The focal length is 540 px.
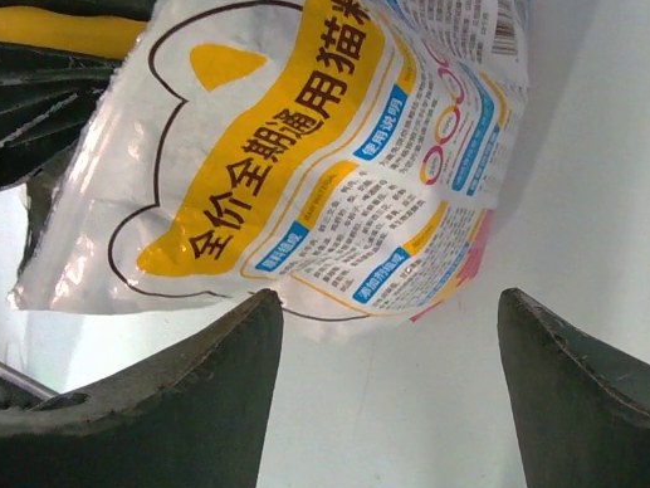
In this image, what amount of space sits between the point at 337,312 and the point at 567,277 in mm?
185

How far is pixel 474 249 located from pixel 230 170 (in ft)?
0.570

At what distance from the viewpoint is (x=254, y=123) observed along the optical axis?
0.182 metres

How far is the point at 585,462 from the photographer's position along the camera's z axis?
0.078 m

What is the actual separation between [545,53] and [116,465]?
0.395m

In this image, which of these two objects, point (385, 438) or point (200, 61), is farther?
point (385, 438)

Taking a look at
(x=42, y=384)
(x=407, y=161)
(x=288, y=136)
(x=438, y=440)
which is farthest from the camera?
(x=42, y=384)

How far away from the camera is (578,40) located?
0.361 metres

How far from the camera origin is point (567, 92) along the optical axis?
366 mm

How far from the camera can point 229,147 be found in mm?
188

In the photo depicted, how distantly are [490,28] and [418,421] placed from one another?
30.3cm

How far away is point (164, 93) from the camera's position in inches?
6.50

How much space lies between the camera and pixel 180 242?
0.692 ft

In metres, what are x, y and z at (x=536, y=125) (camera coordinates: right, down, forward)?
(0.155, -0.087, 0.379)

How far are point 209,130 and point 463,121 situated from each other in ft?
0.379

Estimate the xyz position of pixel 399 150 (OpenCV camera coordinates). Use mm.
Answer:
(30, -37, 213)

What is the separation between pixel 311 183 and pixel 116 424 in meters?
0.154

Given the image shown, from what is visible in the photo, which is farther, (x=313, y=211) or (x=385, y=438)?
(x=385, y=438)

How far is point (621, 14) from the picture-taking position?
346mm

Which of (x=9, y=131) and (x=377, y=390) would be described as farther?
(x=377, y=390)

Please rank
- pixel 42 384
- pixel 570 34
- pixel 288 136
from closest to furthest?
pixel 288 136, pixel 570 34, pixel 42 384

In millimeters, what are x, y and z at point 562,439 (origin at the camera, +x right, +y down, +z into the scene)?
(41, 33, 89)

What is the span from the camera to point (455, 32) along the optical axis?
264 mm
